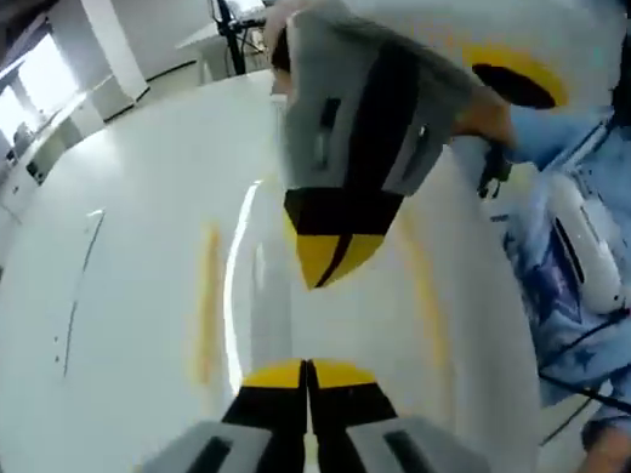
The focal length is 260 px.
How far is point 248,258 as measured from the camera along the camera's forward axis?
26.1cm

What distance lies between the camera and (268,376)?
8.5 cm

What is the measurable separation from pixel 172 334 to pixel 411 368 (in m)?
0.23

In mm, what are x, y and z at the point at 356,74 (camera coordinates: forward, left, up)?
(71, -14, 53)

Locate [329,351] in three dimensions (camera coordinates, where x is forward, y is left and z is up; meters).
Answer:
(0.203, -0.013, -0.098)

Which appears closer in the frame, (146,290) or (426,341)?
(426,341)

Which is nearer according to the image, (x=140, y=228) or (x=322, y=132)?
(x=322, y=132)

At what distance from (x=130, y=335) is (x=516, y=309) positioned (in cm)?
42.1

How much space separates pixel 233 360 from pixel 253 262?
102 millimetres

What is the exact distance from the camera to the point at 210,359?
0.672ft

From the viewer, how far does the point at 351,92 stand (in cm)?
7.5

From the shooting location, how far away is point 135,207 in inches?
13.10

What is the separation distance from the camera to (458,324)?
7.86 inches

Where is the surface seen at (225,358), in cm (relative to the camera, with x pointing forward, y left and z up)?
(20.5, 8.2, -11.2)

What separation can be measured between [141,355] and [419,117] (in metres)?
0.31

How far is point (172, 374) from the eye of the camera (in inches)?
7.73

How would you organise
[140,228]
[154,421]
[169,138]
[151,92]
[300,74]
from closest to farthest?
[300,74], [154,421], [140,228], [169,138], [151,92]

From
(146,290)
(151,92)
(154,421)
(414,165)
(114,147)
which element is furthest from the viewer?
(151,92)

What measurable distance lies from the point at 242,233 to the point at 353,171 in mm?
209

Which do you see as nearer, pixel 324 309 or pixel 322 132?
pixel 322 132

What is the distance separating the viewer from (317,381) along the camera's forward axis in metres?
0.08

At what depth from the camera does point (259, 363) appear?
0.20m

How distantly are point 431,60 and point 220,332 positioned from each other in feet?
0.83
